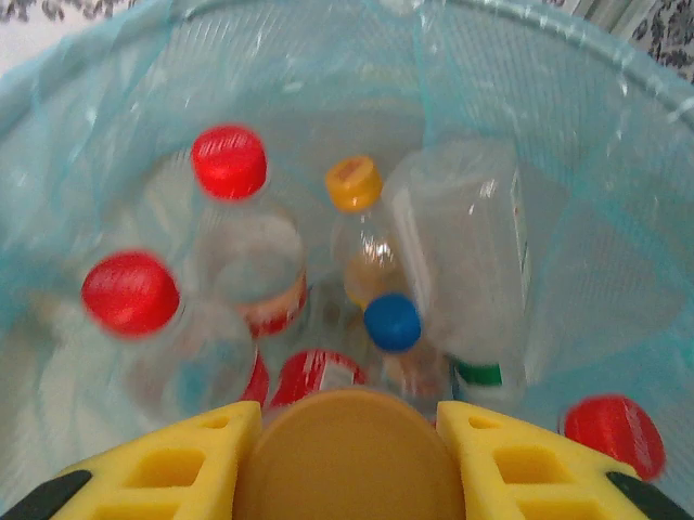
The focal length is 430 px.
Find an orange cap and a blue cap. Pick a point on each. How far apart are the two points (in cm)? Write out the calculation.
Orange cap: at (356, 182), depth ~ 23.5 cm
Blue cap: at (392, 323), depth ~ 22.6 cm
Difference in the image plane ~ 7.9 cm
Depth difference = 23.5 - 22.6 = 0.9 cm
Total distance = sqrt(difference in the image plane**2 + depth difference**2) = sqrt(7.9**2 + 0.9**2) = 8.0 cm
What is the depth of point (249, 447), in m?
0.077
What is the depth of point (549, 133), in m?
0.206
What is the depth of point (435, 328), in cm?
23.2
